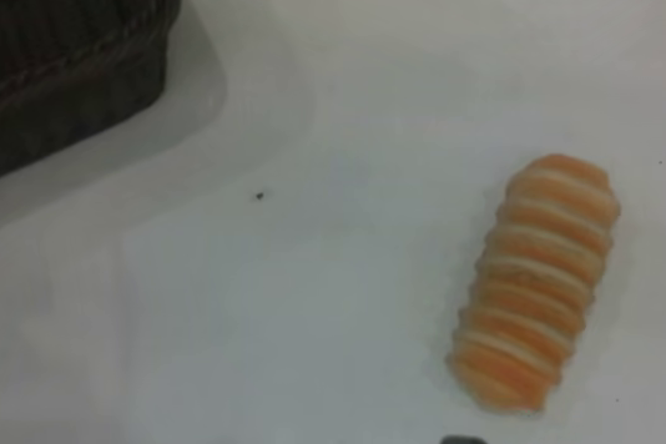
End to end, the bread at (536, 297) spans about 6 in.
